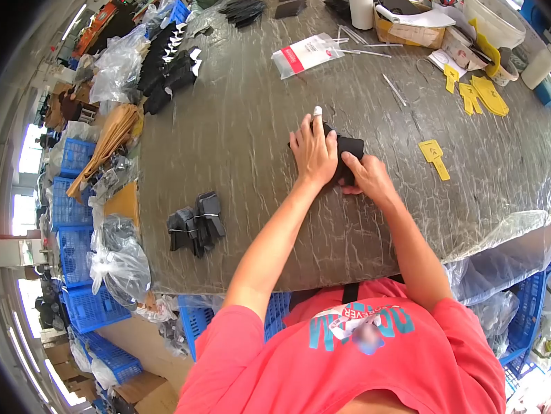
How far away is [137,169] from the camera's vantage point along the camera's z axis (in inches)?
25.61

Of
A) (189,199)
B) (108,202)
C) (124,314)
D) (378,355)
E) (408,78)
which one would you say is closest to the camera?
(378,355)

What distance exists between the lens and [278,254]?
338 millimetres

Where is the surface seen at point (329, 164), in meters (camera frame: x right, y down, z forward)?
(0.094, -0.075, 0.357)

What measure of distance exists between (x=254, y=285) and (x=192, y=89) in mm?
630

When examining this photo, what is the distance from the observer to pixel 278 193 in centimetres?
45.2

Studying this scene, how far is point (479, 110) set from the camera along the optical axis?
11.39 inches

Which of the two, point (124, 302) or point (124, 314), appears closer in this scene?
point (124, 302)

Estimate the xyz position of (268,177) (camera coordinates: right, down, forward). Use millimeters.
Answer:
(-17, -64, 466)

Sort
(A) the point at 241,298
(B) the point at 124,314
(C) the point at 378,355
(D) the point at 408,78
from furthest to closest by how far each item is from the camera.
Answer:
(B) the point at 124,314 → (D) the point at 408,78 → (A) the point at 241,298 → (C) the point at 378,355

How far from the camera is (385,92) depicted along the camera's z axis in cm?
38.9

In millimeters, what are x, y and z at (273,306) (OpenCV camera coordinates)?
(-13, 381, 753)

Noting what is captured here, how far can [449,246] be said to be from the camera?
312 millimetres

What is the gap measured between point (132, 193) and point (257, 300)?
2.081ft

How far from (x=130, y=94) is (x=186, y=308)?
3.271 feet

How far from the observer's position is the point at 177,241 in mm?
511

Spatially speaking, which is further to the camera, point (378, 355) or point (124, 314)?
point (124, 314)

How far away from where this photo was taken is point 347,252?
1.281ft

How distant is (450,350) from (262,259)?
0.294 metres

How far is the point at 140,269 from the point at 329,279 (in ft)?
1.800

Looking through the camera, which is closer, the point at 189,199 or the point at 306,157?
the point at 306,157

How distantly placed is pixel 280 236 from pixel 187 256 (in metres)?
0.321

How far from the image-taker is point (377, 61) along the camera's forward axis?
0.394 m
